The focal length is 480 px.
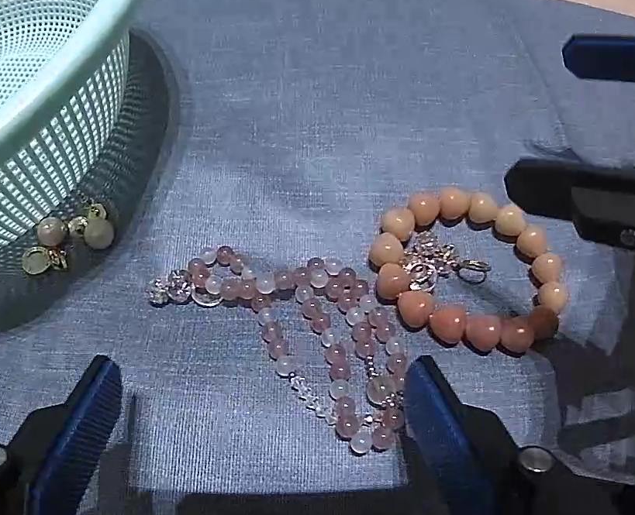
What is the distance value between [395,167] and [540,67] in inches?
4.68

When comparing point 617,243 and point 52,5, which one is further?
point 52,5

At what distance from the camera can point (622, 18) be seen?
27.2cm

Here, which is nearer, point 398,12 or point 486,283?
point 486,283

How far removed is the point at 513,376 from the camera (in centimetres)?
14.7

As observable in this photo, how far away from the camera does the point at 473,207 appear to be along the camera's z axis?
174 millimetres

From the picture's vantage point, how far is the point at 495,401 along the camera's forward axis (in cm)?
14.2

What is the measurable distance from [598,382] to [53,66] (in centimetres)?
20.1

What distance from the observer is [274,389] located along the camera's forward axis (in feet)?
0.47

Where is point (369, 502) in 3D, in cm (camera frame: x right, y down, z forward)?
(1.7, 7.2, 12.7)

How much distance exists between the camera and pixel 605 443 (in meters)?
0.14

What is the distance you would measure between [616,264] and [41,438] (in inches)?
7.94

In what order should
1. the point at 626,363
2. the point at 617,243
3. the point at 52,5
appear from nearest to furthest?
the point at 617,243, the point at 626,363, the point at 52,5

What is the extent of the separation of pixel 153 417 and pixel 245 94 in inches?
5.51

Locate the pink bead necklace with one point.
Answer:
(324,333)

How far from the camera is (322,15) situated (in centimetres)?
23.1

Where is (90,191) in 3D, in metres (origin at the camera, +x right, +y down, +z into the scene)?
(-0.091, -0.026, 0.175)

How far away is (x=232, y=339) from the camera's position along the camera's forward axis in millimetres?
149

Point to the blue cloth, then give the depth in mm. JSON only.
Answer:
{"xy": [339, 85], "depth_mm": 206}
